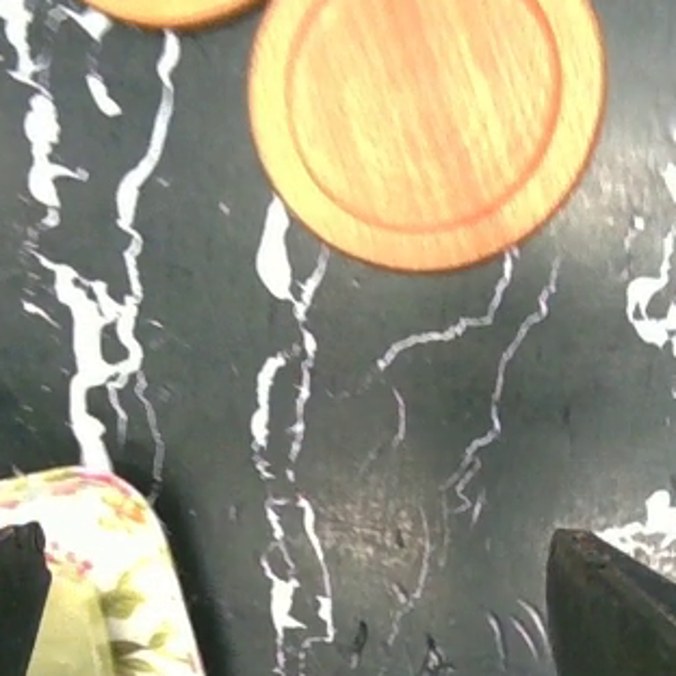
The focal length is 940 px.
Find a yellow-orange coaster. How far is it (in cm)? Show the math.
Position in the image: (427, 48)
Edges: (250, 88), (603, 88)
Apparent size = 603 - 250 = 353 px
Physical size ≈ 8.9 cm
Depth = focal length × physical size / apparent size = 940 × 8.9 / 353 = 23.7 cm
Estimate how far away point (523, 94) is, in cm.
23.3
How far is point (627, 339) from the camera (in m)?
0.246
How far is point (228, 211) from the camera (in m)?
0.257
